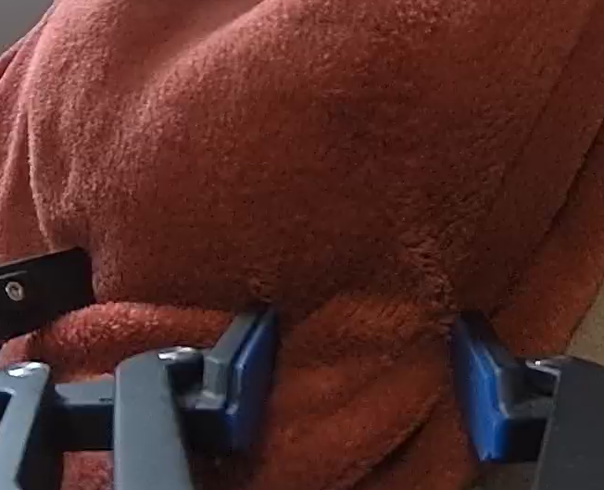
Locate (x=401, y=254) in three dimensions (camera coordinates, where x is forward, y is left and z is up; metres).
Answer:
(0.137, -0.020, -0.002)

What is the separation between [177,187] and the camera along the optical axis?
138 millimetres

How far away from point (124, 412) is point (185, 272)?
0.196ft

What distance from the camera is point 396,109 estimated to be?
0.450 ft

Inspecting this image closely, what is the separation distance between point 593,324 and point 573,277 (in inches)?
0.51

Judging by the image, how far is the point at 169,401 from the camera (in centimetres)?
8.6

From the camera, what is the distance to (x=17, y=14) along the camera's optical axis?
3.094 feet

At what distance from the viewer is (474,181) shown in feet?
0.456

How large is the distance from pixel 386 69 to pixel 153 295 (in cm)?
6.7

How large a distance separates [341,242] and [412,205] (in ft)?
0.053

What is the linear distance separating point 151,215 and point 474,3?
8.0 cm

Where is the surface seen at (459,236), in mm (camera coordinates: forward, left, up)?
(139, -32, 1)

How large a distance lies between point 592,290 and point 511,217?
32 millimetres

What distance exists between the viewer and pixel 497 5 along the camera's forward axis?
0.135 metres

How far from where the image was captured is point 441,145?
13.8cm

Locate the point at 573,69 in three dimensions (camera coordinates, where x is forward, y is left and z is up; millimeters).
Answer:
(143, -60, 38)

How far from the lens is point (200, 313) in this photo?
140 mm

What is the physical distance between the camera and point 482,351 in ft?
0.342
